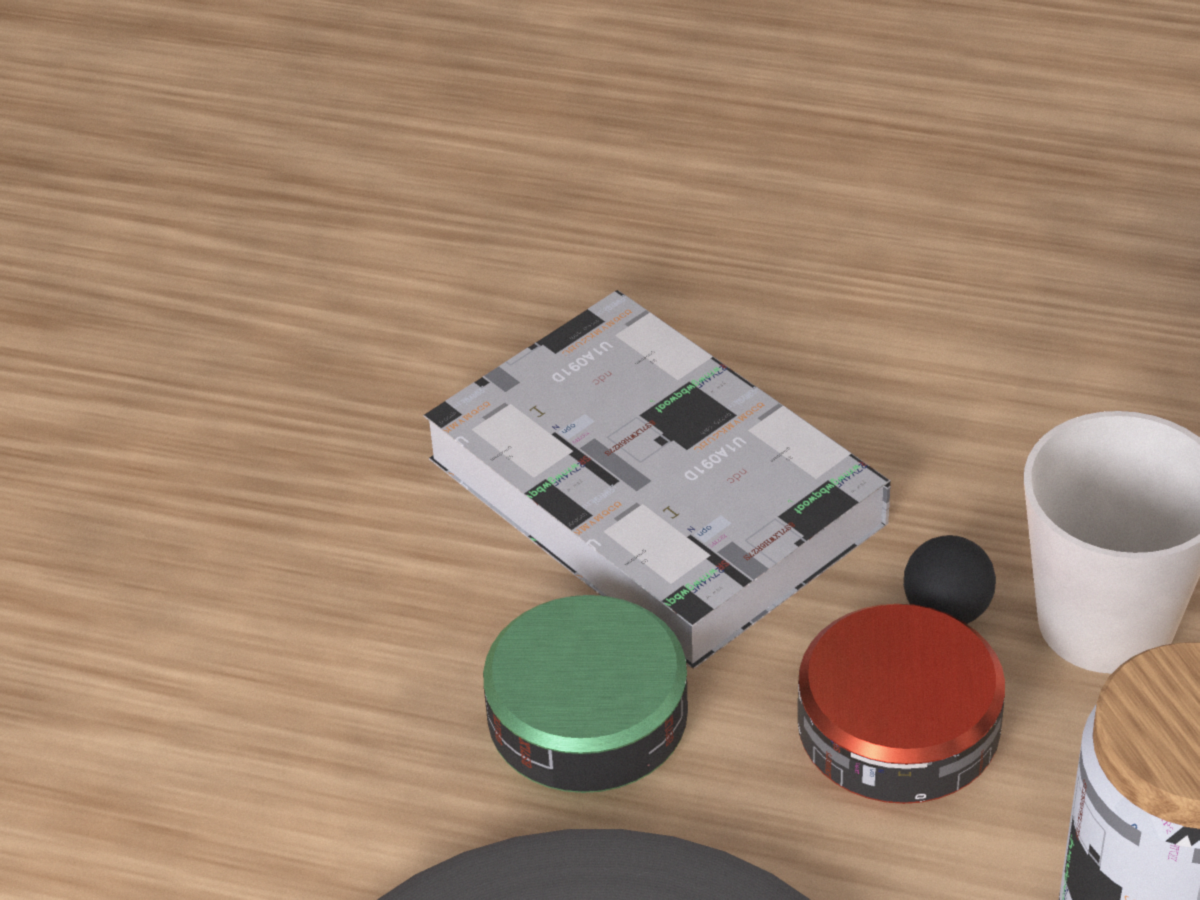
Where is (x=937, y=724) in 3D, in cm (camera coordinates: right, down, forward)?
(13.7, 11.1, 106.7)

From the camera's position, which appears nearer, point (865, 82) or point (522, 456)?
point (522, 456)

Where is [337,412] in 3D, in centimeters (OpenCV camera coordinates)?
(-12.5, -1.8, 125.8)

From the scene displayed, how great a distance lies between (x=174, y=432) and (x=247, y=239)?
0.460ft

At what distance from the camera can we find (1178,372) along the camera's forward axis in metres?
1.254

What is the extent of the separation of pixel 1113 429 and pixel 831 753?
18.6cm

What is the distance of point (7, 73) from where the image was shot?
1.456 metres

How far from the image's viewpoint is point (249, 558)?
119.4 centimetres

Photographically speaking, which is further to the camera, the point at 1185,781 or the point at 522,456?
the point at 522,456

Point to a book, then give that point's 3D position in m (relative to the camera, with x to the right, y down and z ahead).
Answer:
(658, 473), at (0.026, 0.011, 1.181)

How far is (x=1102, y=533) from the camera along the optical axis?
1.151 meters

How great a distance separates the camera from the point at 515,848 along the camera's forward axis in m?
1.052

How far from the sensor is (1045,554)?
1.089 m

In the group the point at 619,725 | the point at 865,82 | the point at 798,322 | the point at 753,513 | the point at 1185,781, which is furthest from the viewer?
the point at 865,82

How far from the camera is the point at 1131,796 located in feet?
3.001

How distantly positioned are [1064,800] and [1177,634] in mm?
106

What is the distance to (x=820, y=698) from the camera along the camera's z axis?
1079 mm

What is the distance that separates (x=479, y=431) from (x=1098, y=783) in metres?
0.380
